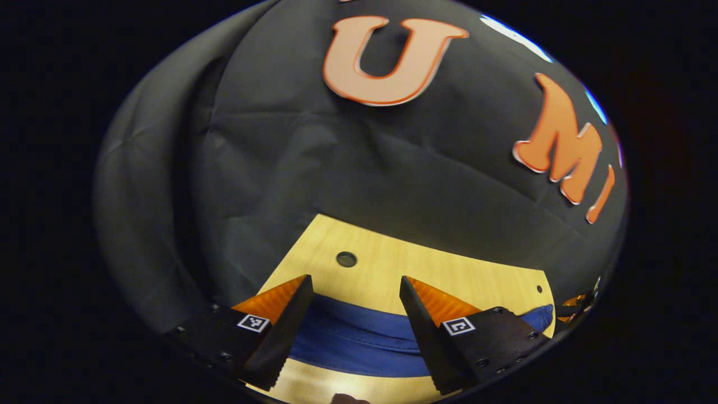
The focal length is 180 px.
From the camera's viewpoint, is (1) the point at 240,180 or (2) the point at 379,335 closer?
(2) the point at 379,335

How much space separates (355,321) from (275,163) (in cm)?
52.5

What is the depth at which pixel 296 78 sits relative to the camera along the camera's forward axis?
311mm

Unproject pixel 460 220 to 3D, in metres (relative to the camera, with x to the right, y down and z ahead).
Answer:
(0.287, 0.046, 0.447)

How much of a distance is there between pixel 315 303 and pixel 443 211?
410mm

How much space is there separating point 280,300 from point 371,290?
0.36m

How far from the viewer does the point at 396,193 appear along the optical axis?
0.45m

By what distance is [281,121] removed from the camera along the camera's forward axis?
1.295 ft

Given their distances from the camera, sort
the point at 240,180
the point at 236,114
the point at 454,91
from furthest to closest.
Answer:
the point at 240,180
the point at 236,114
the point at 454,91

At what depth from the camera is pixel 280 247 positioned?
68.6 cm

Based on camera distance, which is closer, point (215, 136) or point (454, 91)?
point (454, 91)

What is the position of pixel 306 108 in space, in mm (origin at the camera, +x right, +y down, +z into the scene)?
(-127, -271, 368)

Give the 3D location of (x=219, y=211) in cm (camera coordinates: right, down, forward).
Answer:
(-53.2, 2.6, 53.5)

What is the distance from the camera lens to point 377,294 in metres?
0.40

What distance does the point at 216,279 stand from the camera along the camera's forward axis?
2.061 ft

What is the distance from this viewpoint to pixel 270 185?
536 millimetres

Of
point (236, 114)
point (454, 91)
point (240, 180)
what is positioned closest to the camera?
point (454, 91)

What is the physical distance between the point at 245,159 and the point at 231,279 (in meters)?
0.74

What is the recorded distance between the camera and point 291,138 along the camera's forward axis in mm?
427

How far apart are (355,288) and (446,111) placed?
1.647 feet

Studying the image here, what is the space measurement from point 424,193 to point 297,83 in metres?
0.45

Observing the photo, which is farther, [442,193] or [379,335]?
[442,193]

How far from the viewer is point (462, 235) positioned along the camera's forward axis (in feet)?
1.60
